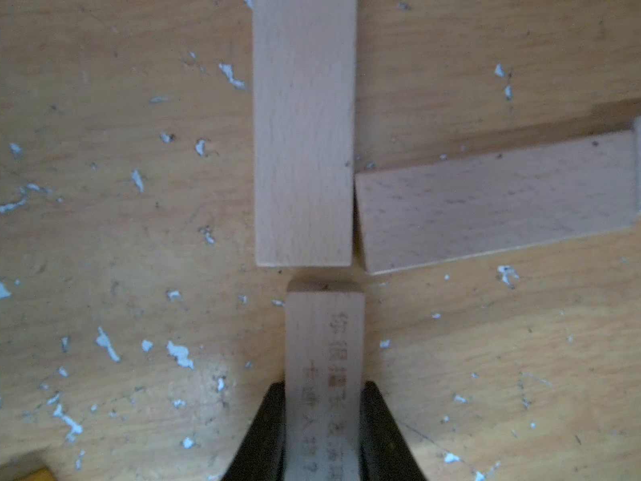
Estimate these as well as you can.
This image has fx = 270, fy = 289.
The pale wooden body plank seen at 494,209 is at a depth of 8 centimeters.
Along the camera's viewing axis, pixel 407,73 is 8 centimeters out.
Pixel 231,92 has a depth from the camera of 8 centimeters.
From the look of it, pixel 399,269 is 8 centimeters from the camera.
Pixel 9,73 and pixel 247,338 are 10 centimeters apart.
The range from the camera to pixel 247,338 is 9 centimeters.
